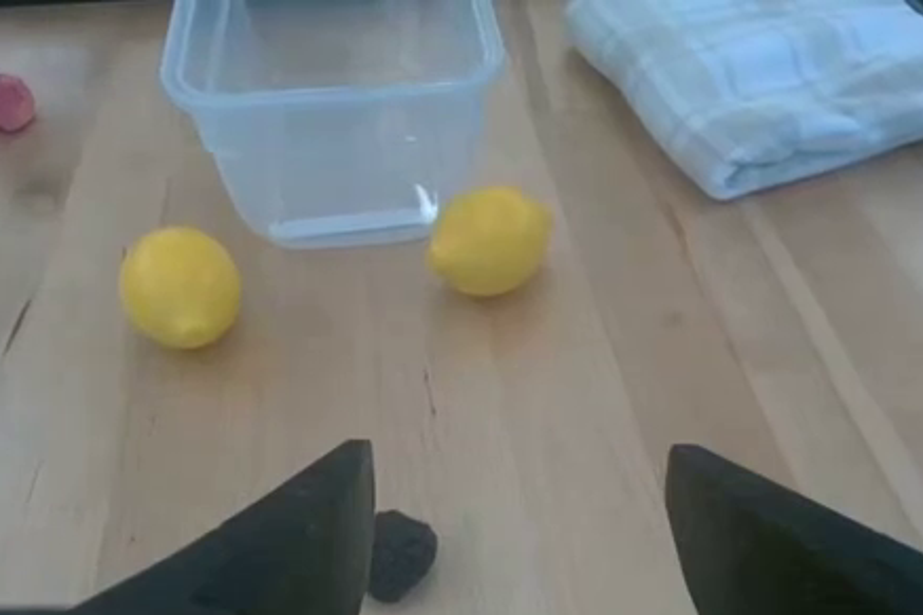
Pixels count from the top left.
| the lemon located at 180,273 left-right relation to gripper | Left |
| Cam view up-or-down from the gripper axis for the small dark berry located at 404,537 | Down |
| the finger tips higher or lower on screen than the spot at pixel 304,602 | Higher |
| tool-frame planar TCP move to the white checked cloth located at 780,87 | 14.1 centimetres to the right; 7.1 centimetres up |
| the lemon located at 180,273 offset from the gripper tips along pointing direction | 15.1 centimetres |
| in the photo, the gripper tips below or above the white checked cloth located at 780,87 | Below |
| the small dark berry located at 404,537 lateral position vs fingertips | 2.7 centimetres to the left |
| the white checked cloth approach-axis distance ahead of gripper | 25.4 centimetres |
